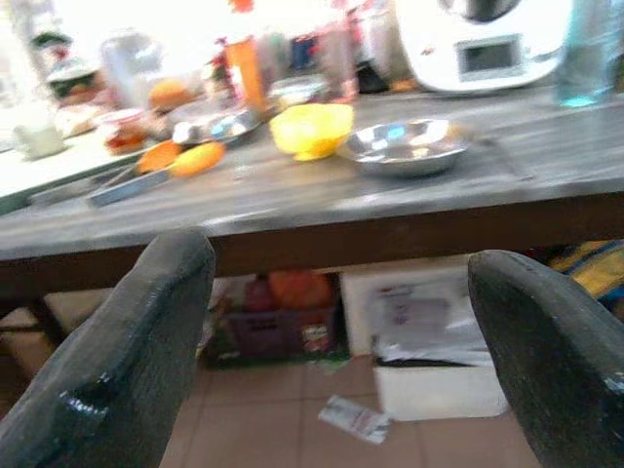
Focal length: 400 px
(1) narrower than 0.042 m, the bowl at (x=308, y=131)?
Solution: No
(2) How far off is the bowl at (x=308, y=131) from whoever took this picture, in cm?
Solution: 51.2 cm or so.
